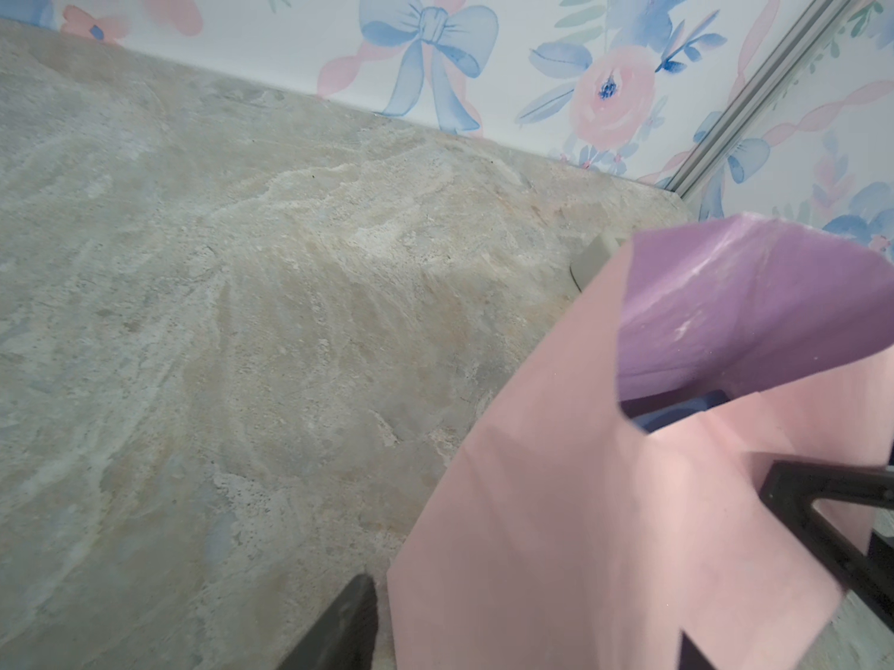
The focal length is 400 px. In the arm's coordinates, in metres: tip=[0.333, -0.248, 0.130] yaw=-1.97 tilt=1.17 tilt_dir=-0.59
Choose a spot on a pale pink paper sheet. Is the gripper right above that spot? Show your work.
Pale pink paper sheet: at (608, 577)
Spot straight below the gripper: (395, 641)
Error right in the image ≈ 0.006 m
Error up in the image ≈ -0.002 m
Image right, in the arm's axes = (cos(yaw), sin(yaw)) = (cos(-1.97), sin(-1.97)) = (-0.389, -0.921)
Image up, in the arm's axes = (-sin(yaw), cos(yaw)) = (0.921, -0.389)
Move = error right * image right + error up * image up = 0.006 * (-0.389, -0.921) + (-0.002) * (0.921, -0.389) = (-0.004, -0.005) m
Target = tip + move = (0.333, -0.248) + (-0.004, -0.005) = (0.329, -0.253) m
Distance to move = sqrt((-0.004)^2 + (-0.005)^2) = 0.006 m
Lined up (within 0.02 m)? 0.006 < 0.02, so yes
